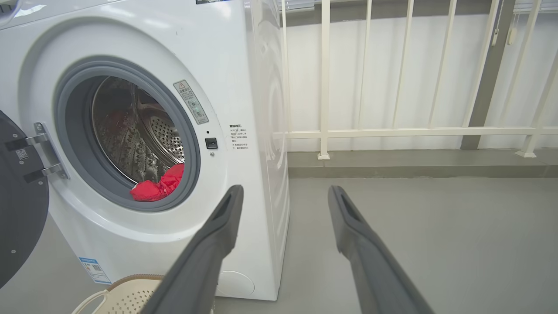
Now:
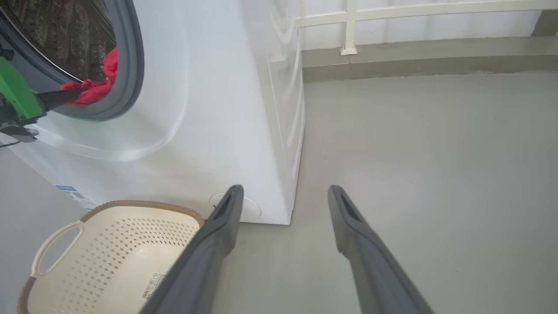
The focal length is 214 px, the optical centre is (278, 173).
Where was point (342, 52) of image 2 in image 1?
[319, 157]
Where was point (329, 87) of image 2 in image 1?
[310, 182]
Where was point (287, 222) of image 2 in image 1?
[275, 298]
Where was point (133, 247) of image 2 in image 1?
out of view
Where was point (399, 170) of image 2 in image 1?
hidden
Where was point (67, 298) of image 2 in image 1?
out of view
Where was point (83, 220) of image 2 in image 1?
[108, 289]
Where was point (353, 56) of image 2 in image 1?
[326, 160]
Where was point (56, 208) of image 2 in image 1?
[61, 279]
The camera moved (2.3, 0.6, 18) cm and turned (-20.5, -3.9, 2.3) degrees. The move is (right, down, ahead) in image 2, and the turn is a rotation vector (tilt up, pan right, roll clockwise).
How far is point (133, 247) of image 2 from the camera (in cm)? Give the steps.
Match in image 1: out of view, so can't triangulate
Depth by eye ≈ 49.4 cm
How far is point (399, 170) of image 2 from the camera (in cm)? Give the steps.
Match in image 1: hidden, so can't triangulate
Depth by eye ≈ 56.1 cm
